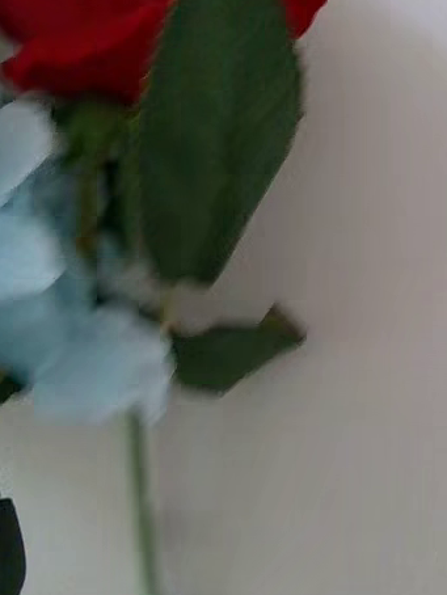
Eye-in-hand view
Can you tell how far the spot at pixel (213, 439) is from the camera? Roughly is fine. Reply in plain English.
Approximately 172 millimeters.
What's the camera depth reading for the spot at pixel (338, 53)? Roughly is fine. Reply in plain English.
The camera is 161 millimeters from the spot at pixel (338, 53).
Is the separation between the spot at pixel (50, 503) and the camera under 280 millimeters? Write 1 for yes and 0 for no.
1
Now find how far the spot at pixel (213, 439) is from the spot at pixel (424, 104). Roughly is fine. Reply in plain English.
roughly 129 millimeters
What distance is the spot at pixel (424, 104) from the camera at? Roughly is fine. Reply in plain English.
162 millimeters, roughly.
